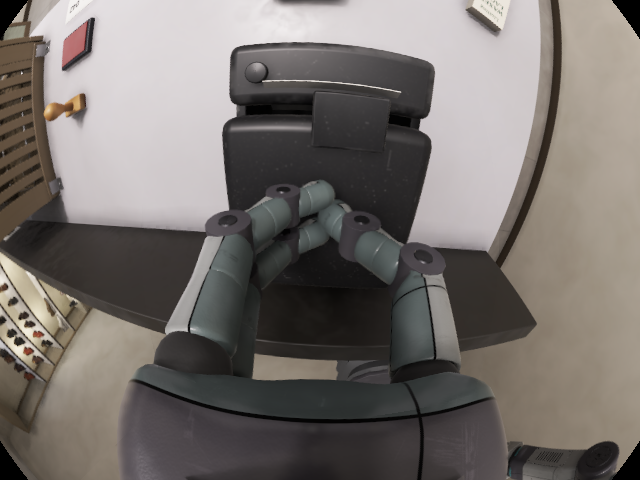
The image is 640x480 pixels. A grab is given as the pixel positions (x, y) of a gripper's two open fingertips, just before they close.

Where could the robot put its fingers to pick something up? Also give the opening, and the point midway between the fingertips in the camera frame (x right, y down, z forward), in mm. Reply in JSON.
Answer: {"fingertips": [[83, 61], [92, 15]], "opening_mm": 88, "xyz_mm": [-384, -332, 112]}

